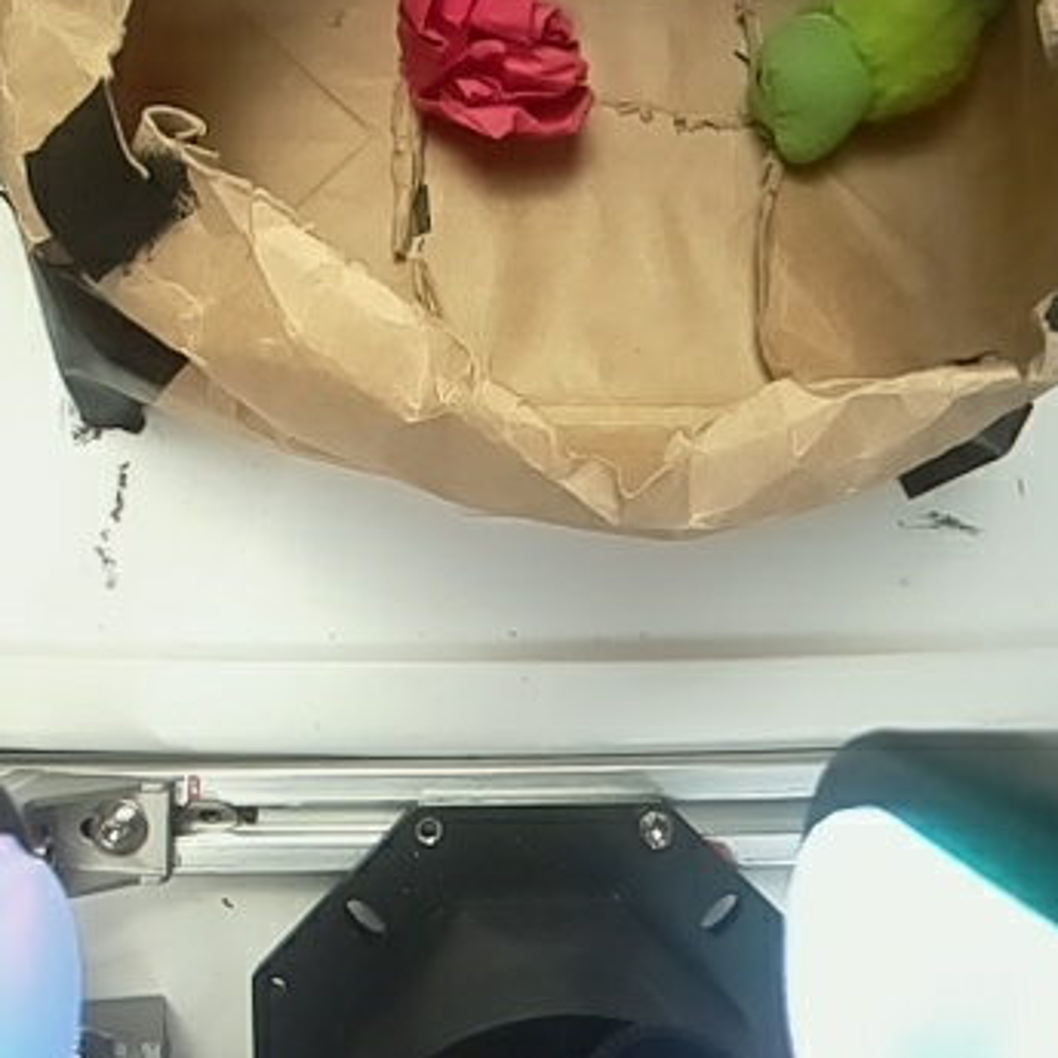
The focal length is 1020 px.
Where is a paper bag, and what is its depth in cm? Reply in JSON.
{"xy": [385, 376], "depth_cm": 17.3}
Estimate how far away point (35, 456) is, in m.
0.291
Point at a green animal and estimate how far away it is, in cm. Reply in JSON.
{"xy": [871, 35], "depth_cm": 26.7}
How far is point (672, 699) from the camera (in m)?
0.278
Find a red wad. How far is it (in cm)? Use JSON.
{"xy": [496, 41], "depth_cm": 26.3}
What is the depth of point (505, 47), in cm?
26.6
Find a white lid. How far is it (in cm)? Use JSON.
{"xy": [475, 610], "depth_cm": 28.3}
